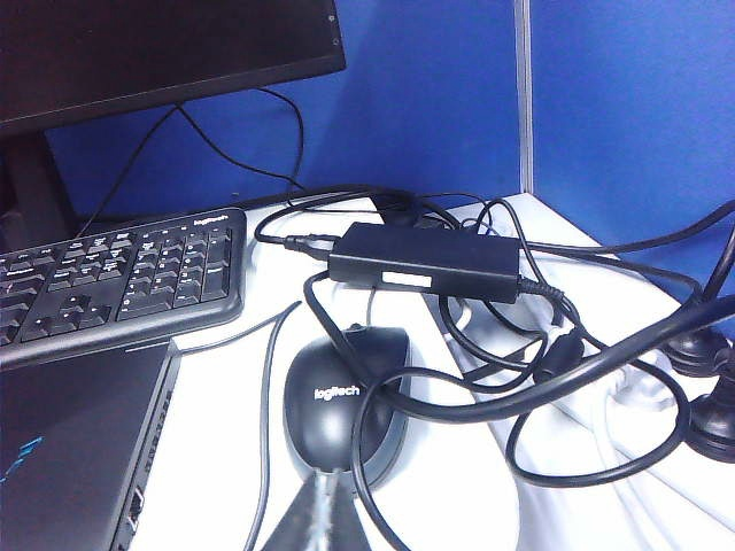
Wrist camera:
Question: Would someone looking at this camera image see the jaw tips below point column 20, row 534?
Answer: No.

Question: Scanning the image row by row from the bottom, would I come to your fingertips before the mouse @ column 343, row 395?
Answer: Yes.

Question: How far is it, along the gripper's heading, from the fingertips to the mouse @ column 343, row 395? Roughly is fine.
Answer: Roughly 4in ahead of the tips.

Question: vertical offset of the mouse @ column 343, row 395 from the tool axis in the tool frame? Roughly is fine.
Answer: Move the gripper 3in down.

